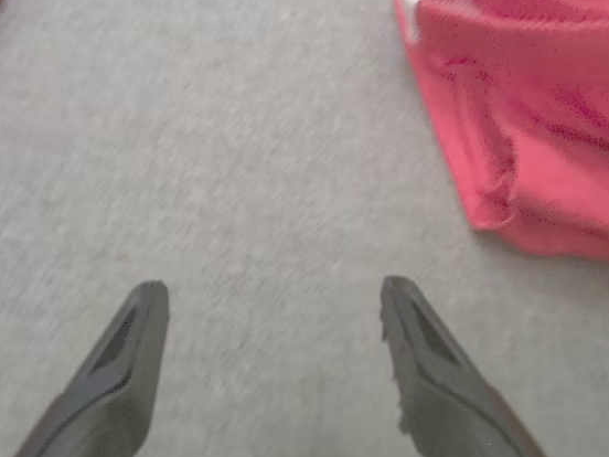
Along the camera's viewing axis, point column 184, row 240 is 15 centimetres out.
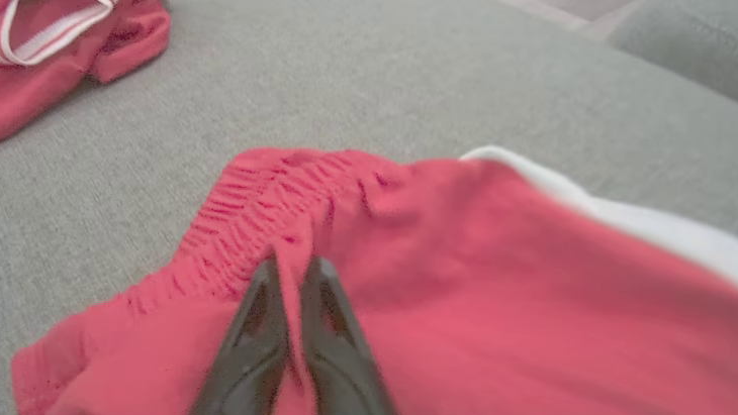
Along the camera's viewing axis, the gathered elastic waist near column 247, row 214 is 14 centimetres out.
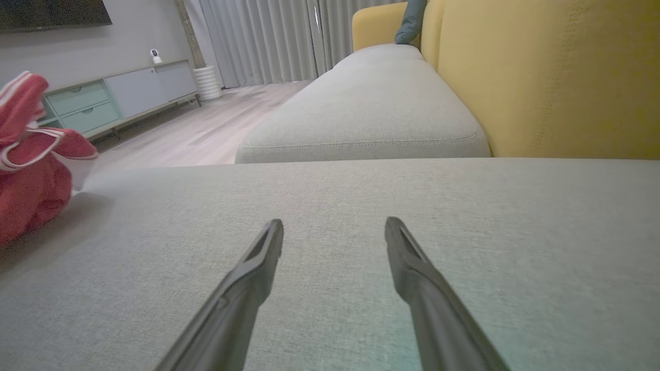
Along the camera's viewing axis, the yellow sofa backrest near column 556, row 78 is 35 centimetres out.
